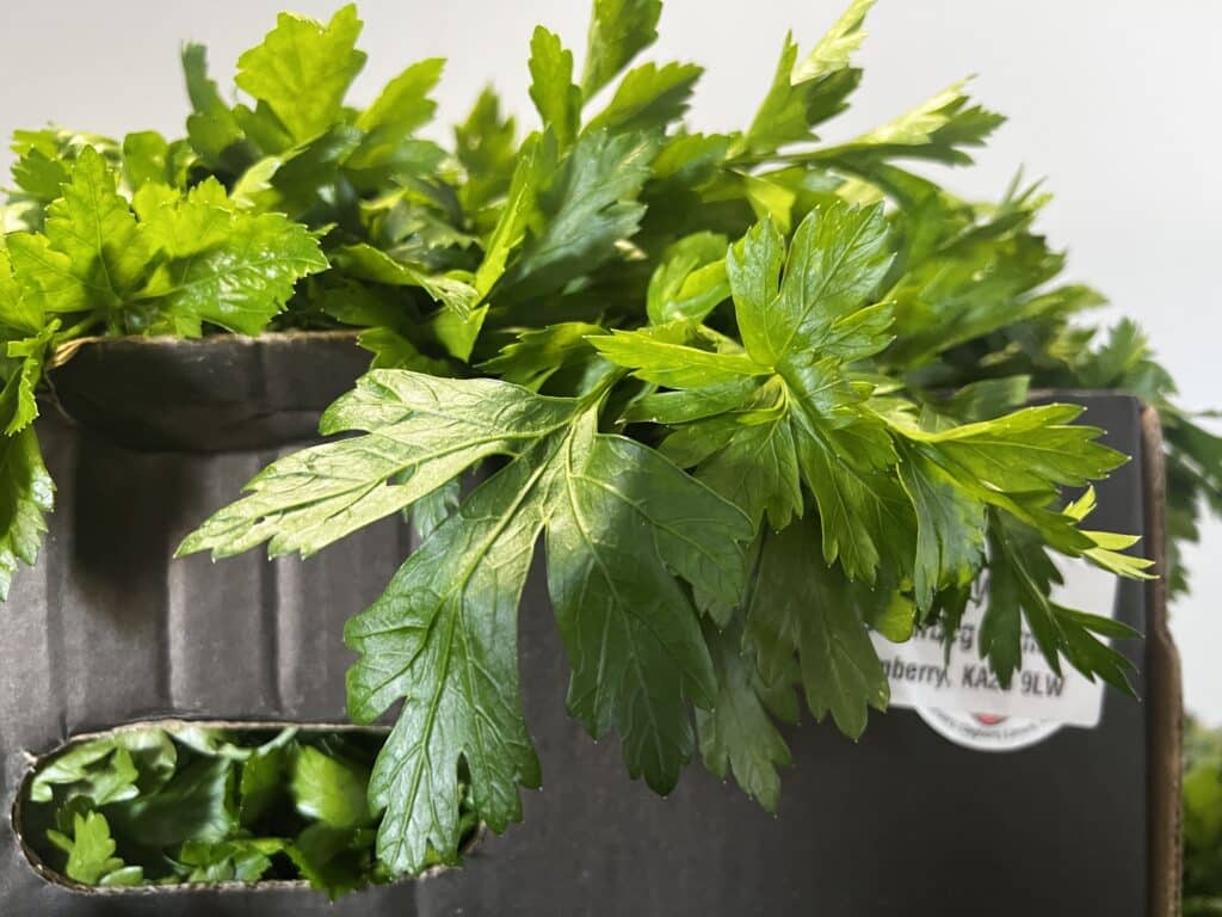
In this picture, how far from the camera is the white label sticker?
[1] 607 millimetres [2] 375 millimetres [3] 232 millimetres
[2]
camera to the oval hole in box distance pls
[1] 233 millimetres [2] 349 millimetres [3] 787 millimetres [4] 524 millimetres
[2]
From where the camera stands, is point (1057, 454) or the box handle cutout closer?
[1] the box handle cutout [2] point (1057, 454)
[2]
